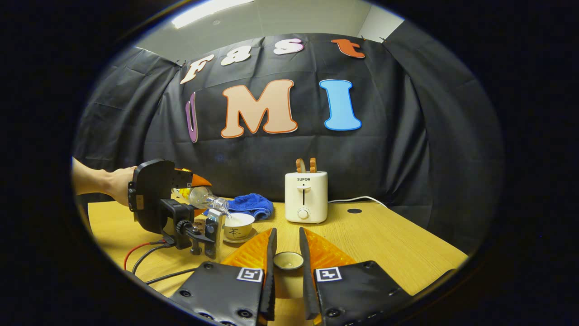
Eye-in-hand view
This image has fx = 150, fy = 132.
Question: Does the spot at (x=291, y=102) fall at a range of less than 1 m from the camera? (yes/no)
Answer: yes

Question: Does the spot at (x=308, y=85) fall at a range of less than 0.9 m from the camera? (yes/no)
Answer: yes

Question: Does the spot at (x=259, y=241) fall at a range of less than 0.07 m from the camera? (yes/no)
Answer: no

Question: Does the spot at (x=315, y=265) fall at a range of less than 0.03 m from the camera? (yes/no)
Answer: no

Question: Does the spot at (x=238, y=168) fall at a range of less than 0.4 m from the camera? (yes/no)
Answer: no

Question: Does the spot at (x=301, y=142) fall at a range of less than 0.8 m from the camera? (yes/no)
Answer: yes

